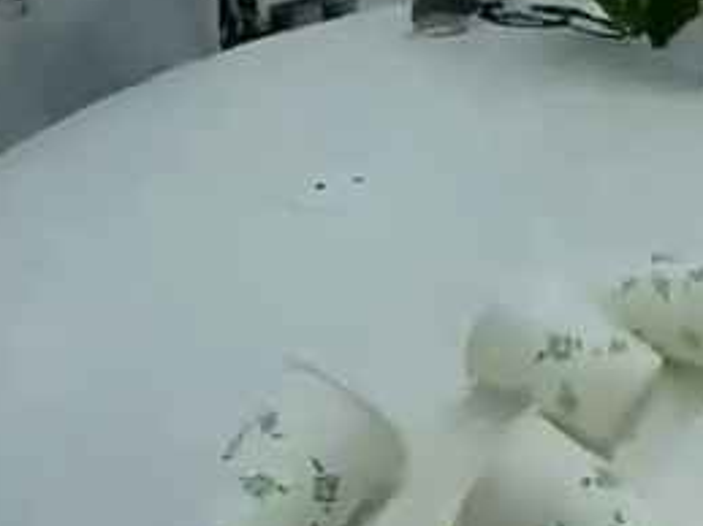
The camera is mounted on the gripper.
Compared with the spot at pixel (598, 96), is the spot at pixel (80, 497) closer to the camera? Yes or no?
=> Yes.
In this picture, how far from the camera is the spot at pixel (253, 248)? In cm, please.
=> 44.7 centimeters.
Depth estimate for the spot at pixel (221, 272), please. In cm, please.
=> 42.9 centimeters.
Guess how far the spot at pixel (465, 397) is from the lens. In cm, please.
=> 30.1 centimeters.
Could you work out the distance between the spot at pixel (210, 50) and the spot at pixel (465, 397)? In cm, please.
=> 87.2 centimeters.
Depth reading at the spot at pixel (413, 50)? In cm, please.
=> 83.5 centimeters.
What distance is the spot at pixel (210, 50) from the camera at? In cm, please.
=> 96.8 centimeters.
